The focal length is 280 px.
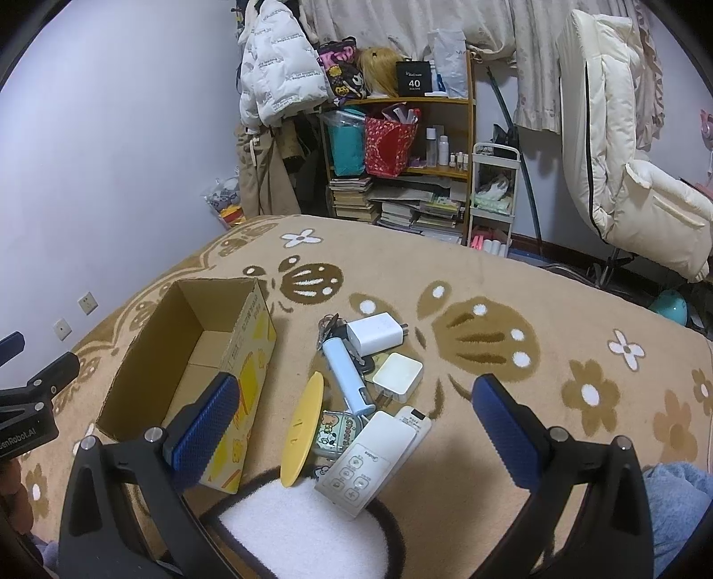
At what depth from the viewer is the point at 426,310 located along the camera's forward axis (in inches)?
16.07

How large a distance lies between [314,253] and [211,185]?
3.658ft

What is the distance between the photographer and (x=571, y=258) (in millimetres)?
1113

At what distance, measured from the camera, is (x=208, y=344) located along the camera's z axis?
383mm

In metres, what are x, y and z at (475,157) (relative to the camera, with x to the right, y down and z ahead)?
(0.462, -0.533, 0.886)

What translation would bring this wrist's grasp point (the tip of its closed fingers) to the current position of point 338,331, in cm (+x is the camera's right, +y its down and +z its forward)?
(-2.4, 1.2, 25.3)

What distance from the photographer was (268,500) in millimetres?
219

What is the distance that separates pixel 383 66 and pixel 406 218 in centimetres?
72.8

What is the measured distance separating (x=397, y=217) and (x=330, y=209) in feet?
1.14

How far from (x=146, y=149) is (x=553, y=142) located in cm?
189.7

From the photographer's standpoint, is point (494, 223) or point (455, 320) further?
point (494, 223)

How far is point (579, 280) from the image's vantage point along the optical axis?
98.2cm

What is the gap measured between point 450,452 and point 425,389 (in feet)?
0.28

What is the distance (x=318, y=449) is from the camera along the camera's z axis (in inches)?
9.78

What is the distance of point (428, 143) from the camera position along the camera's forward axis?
1.02 m

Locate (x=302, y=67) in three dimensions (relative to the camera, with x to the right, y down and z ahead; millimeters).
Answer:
(-194, -845, 743)

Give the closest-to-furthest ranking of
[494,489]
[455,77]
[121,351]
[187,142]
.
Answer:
1. [494,489]
2. [121,351]
3. [455,77]
4. [187,142]

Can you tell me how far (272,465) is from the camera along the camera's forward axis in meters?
0.25

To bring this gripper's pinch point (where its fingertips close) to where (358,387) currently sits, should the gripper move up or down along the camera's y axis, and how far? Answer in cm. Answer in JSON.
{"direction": "down", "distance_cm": 6.7}

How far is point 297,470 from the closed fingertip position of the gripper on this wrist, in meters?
0.17

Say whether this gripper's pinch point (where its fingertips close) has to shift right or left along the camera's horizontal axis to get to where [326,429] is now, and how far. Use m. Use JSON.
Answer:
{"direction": "left", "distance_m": 0.031}

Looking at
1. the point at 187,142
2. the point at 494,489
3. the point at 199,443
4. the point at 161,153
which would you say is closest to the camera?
the point at 199,443

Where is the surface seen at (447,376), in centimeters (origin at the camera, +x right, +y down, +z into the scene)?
(11.4, 10.0, 31.9)

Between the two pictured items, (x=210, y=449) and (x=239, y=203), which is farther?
(x=239, y=203)

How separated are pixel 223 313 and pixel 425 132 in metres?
1.10

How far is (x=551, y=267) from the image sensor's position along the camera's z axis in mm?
1054

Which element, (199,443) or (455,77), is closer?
(199,443)
